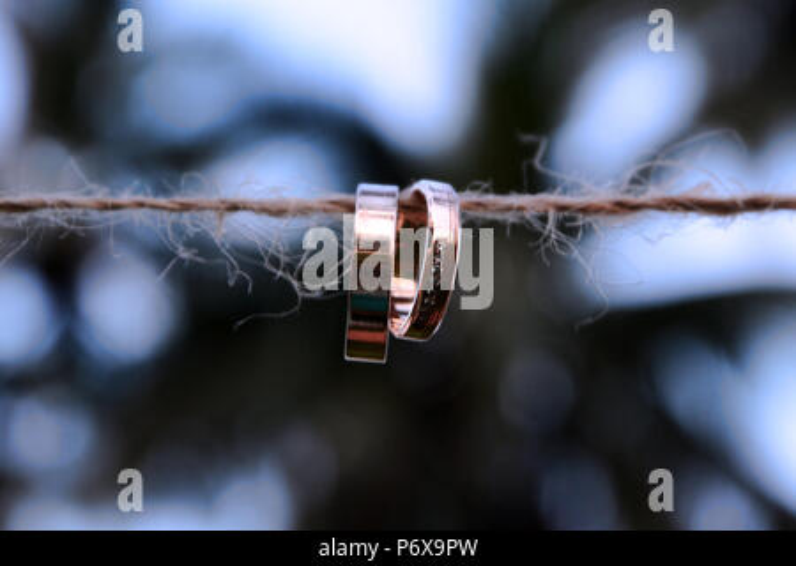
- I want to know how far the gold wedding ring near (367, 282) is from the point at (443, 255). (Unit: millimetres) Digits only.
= 9
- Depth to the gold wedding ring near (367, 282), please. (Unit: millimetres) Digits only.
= 121
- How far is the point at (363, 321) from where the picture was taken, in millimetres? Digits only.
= 124
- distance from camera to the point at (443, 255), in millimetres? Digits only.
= 120
